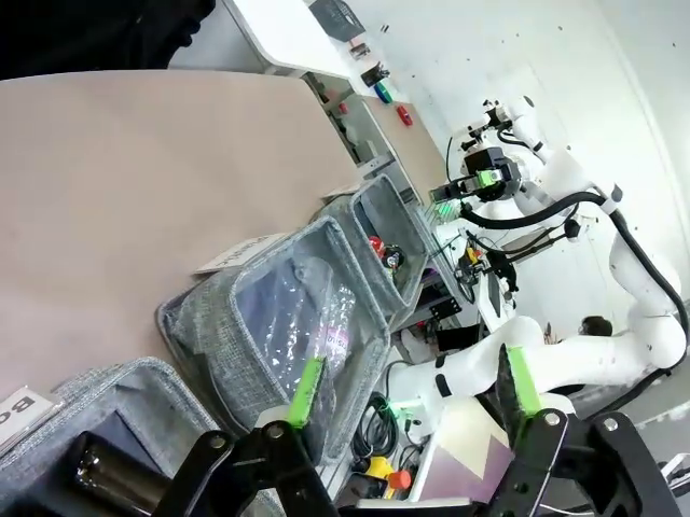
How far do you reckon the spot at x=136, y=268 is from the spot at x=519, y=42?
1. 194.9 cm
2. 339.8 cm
2
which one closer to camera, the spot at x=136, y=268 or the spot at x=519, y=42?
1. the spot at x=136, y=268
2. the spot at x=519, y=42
1
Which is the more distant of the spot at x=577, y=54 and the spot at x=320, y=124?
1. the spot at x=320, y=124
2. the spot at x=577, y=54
2
